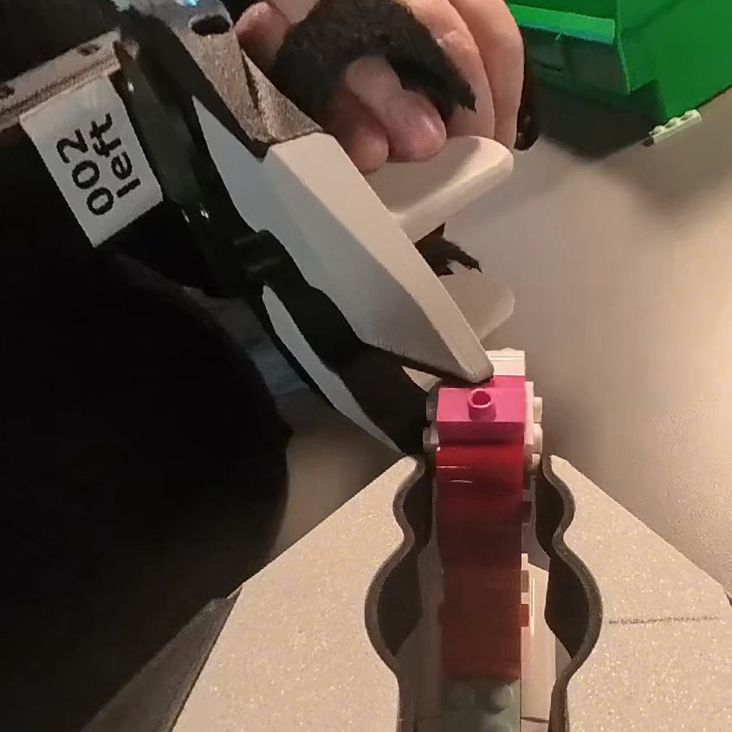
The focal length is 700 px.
depth difference (the point at 112,213 farther than the point at 39,701) (inches): 2.1
the point at 679,361 depth (from camera) (inches): 9.1
the point at 700,268 depth value (inches): 10.5
the point at 649,466–the point at 112,213 distance (inches): 7.2
farther from lens, the point at 327,331 or the point at 228,723: point at 327,331
measured depth of the point at 649,466 (inches): 8.0
